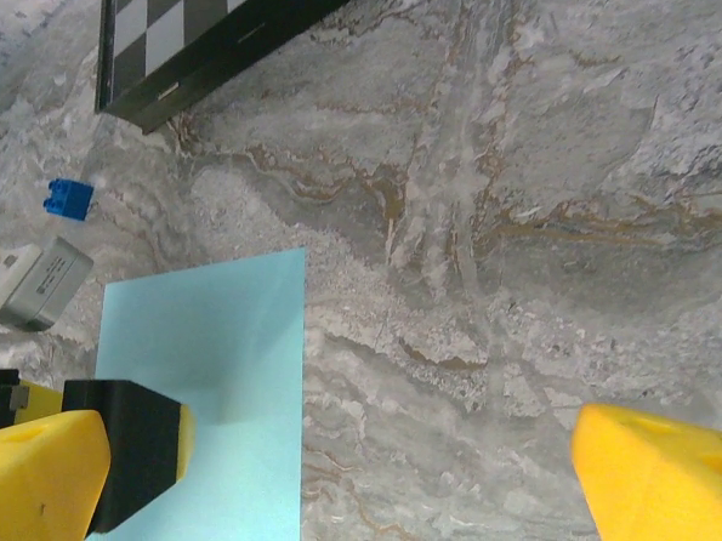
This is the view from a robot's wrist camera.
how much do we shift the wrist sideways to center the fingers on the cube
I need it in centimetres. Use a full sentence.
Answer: Compared with the fingertips, the cube sits off to the side by 22.4 cm left.
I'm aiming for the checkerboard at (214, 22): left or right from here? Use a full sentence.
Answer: With the gripper as reference, the checkerboard sits to the left.
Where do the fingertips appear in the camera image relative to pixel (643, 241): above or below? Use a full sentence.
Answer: In the camera image, the fingertips are below pixel (643, 241).
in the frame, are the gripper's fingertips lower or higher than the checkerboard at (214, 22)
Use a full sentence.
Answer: In the frame, the gripper's fingertips appear lower than the checkerboard at (214, 22).
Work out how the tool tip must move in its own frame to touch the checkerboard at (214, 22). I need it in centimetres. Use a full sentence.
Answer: The hand-frame displacement from the fingertips to the checkerboard at (214, 22) is 7.2 cm left, 7.6 cm up and 24.2 cm forward.
